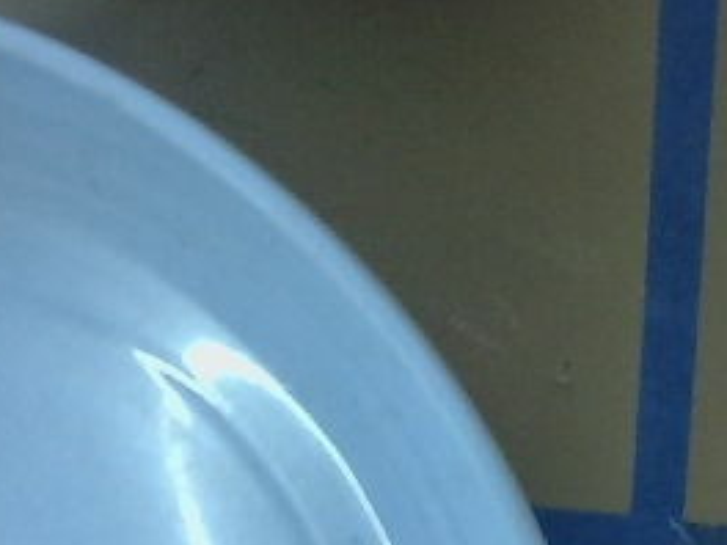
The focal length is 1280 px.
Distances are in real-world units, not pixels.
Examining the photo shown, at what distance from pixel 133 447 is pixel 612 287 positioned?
0.294 feet

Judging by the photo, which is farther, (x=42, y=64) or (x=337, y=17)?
(x=337, y=17)

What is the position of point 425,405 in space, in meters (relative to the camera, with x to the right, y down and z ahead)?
(0.008, 0.018, 0.174)

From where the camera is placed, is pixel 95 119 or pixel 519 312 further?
pixel 519 312

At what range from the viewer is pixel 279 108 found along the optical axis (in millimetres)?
235

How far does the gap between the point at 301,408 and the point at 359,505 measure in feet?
0.053

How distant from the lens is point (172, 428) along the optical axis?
7.34 inches

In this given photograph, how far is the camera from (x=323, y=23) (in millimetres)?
231

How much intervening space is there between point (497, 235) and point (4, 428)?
0.090 metres

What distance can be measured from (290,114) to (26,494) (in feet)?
0.270

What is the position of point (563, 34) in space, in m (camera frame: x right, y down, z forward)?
(0.034, -0.041, 0.222)

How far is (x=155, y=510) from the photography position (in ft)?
0.620

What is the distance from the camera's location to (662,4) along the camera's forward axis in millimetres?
217

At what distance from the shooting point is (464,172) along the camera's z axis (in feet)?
0.752

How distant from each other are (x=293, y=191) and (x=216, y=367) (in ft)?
0.198

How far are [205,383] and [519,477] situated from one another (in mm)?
75

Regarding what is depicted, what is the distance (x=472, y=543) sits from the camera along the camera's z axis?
176 mm

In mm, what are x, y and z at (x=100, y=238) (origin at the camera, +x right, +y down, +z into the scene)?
(-36, -5, 182)

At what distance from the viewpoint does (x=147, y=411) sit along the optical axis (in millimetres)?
187

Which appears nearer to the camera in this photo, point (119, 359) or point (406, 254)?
point (119, 359)

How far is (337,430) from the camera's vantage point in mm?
181
